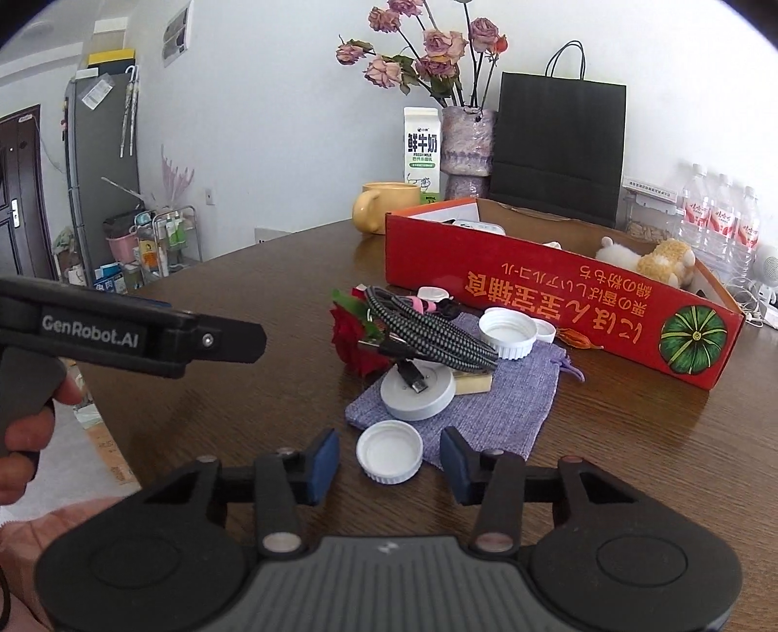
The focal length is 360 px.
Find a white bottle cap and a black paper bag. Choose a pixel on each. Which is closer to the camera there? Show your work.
White bottle cap: pixel (390, 448), depth ≈ 15.5 cm
Black paper bag: pixel (560, 130), depth ≈ 51.4 cm
Depths: 15.5 < 51.4
Closer: white bottle cap
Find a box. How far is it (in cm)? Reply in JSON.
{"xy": [681, 334], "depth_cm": 20.8}
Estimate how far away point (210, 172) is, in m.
1.365
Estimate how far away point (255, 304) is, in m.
0.320
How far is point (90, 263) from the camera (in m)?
1.800
